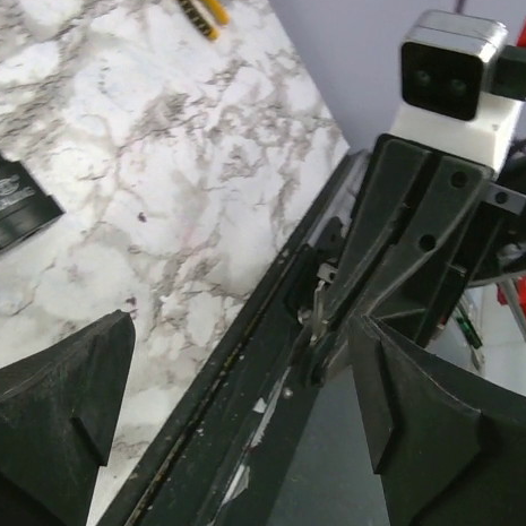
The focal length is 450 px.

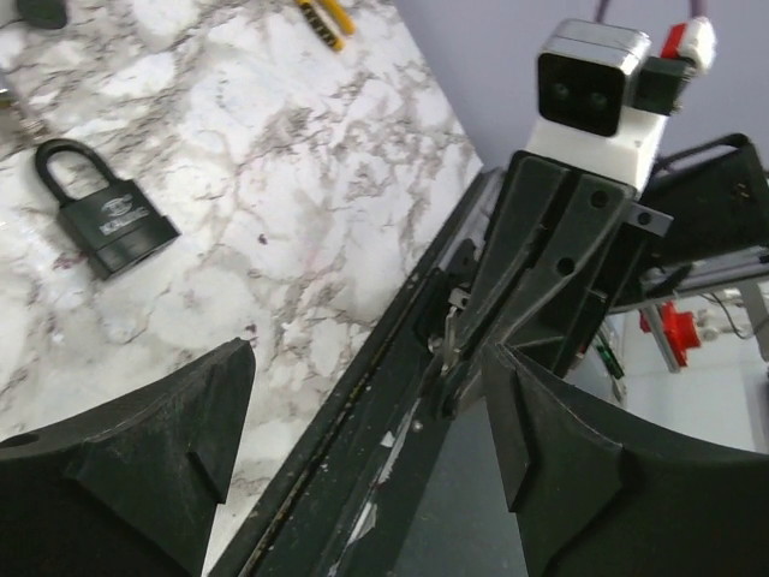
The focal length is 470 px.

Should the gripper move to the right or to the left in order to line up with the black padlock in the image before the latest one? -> Left
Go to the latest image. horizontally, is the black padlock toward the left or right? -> Left
